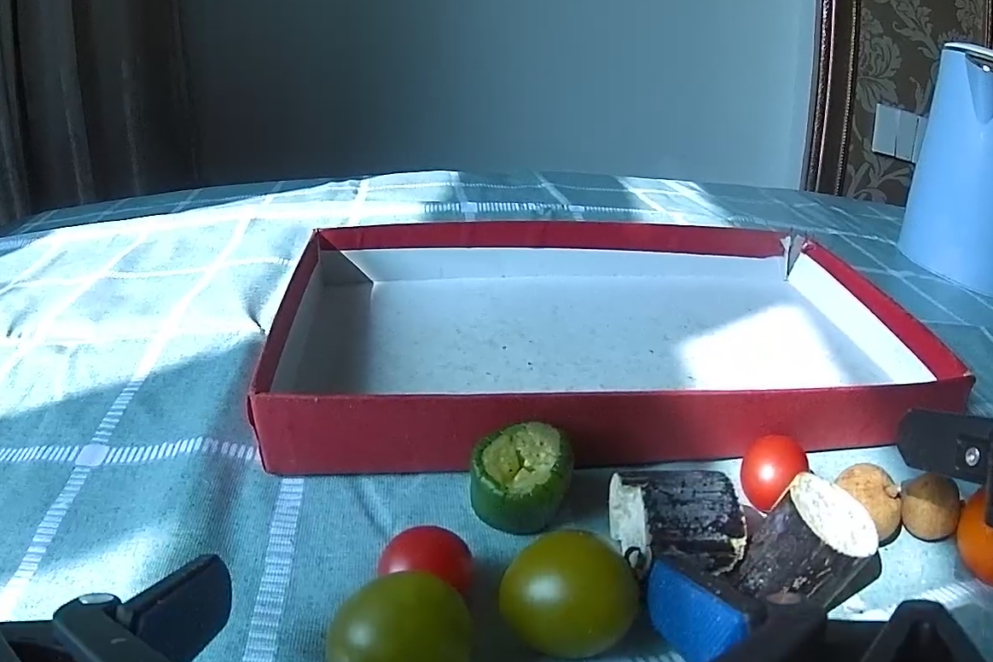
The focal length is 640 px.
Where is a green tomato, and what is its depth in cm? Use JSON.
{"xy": [570, 595], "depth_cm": 14.5}
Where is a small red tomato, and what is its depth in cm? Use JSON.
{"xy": [427, 548], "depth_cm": 16.5}
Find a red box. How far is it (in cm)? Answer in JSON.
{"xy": [660, 344], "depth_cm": 30.6}
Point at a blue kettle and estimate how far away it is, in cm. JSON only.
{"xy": [944, 229], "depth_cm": 43.7}
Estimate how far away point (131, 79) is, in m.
1.008
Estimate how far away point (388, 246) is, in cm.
36.5
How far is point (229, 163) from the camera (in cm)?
122.3
